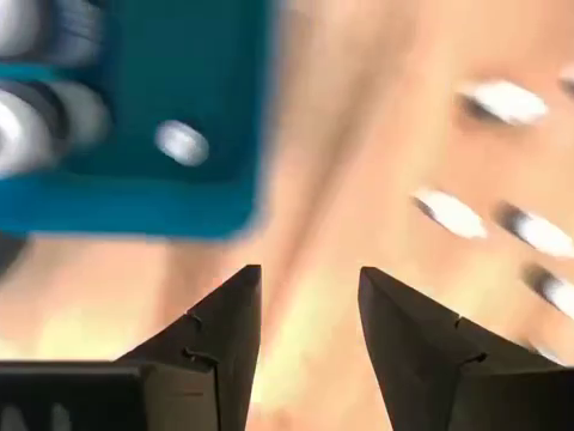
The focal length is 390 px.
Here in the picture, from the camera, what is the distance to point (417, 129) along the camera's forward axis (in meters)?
0.244

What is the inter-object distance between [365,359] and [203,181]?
0.182 metres

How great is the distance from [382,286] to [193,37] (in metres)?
0.179

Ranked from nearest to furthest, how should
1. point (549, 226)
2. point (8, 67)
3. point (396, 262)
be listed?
point (8, 67), point (549, 226), point (396, 262)

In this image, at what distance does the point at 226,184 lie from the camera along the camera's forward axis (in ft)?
0.774

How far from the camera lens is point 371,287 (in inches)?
3.79

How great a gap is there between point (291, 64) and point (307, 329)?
18.0cm

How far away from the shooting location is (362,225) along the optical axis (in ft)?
0.854

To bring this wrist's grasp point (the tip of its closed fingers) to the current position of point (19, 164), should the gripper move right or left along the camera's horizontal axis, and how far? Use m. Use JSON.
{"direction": "left", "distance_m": 0.112}

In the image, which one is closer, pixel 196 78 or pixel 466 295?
pixel 196 78

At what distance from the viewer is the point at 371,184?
0.252 metres

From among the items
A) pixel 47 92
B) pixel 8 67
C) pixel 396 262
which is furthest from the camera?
pixel 396 262

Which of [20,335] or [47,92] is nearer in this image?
[47,92]

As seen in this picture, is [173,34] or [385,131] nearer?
[173,34]

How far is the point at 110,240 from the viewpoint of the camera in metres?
0.242

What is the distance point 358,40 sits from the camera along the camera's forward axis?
0.728 ft

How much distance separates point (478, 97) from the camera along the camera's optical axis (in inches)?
8.83

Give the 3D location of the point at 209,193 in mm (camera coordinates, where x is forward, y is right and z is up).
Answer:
(236, -47, 13)

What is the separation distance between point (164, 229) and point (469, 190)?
20.1cm

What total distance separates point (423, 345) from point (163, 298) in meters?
0.220

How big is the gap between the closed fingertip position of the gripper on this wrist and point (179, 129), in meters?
0.147

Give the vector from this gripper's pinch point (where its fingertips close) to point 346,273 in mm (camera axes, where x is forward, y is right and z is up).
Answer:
(161, 32, -20)

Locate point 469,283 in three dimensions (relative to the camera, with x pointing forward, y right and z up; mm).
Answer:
(286, 135, -50)

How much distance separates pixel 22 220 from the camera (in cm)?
21.7

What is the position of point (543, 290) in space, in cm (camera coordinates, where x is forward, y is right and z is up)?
(28.6, 19.0, -5.5)

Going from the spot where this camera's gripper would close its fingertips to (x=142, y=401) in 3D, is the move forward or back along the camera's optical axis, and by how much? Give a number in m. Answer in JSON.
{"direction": "back", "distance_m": 0.075}

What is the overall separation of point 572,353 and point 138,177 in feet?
1.200
